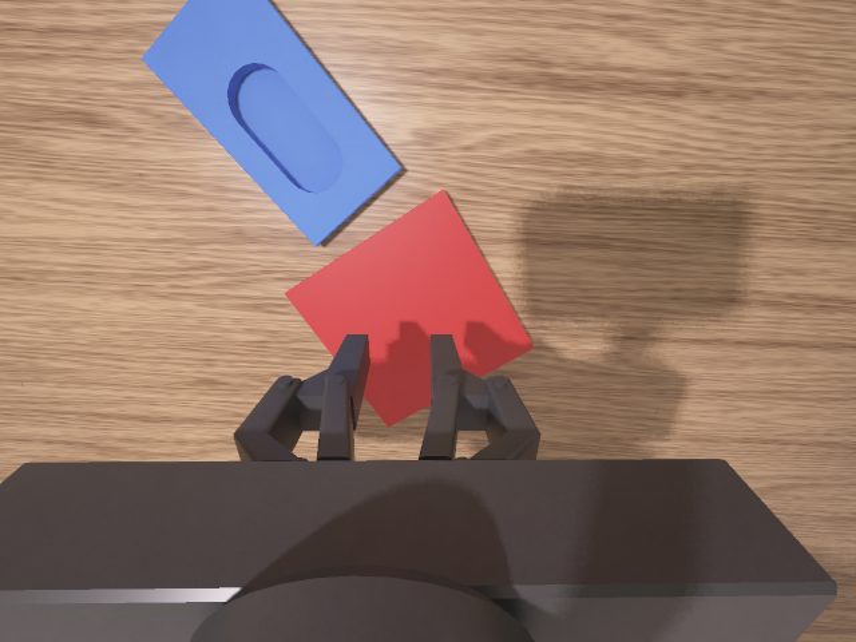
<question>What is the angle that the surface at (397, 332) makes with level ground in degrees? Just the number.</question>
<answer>0</answer>
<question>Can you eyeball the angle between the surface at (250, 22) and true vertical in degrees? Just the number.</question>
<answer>90</answer>
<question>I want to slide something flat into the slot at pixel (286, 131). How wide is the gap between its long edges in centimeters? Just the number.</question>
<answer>3</answer>
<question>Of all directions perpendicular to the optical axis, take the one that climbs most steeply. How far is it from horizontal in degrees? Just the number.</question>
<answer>19</answer>
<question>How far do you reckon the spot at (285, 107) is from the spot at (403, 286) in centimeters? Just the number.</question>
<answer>9</answer>
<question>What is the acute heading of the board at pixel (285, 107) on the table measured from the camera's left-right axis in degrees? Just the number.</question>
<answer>50</answer>
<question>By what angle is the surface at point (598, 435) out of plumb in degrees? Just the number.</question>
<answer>90</answer>
